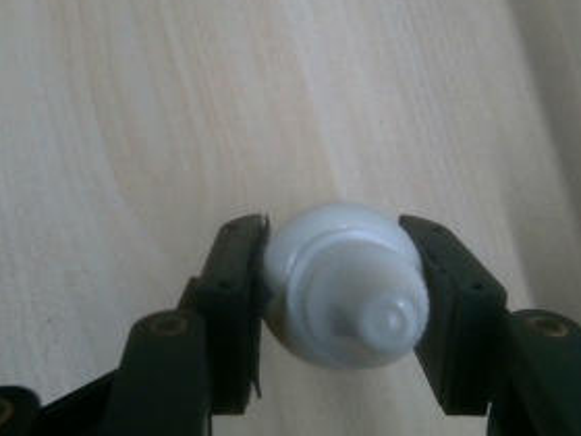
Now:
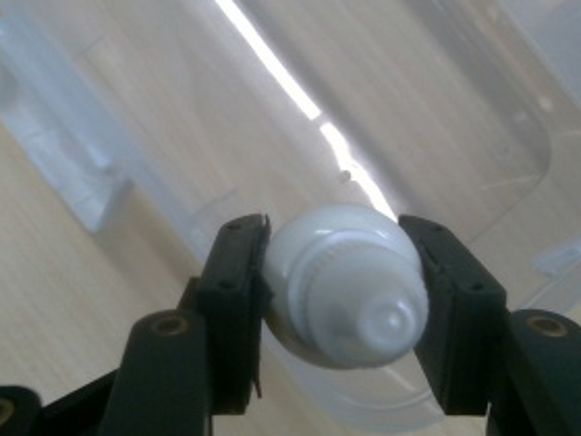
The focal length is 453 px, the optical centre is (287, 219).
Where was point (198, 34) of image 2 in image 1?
out of view
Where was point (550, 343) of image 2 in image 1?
on the gripper
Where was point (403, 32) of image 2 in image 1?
out of view
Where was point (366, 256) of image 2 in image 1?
moved
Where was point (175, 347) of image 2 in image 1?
on the gripper
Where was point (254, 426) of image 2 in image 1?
out of view
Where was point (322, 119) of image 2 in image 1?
out of view
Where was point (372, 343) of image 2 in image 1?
moved
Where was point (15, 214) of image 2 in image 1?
hidden
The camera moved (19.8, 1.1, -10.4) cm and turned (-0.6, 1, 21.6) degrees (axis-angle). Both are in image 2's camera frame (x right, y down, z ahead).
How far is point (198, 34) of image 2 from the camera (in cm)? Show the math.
In image 1: out of view, so can't triangulate
Depth by eye ~ 24.7 cm
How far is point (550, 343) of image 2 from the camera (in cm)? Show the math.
In image 1: it moves with the camera, so can't triangulate
Depth by eye ~ 6.5 cm
